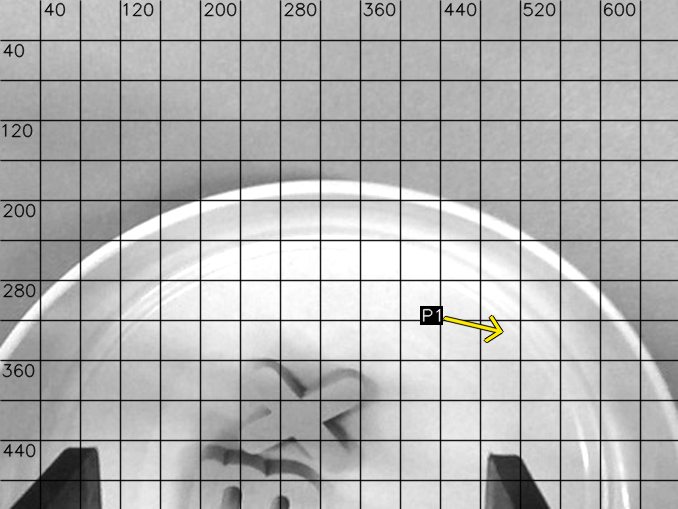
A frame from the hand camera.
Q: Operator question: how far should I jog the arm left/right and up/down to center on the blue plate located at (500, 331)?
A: 0.057 meters to the right, 0.034 meters up
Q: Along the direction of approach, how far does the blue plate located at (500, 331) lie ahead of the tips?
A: 0.023 meters
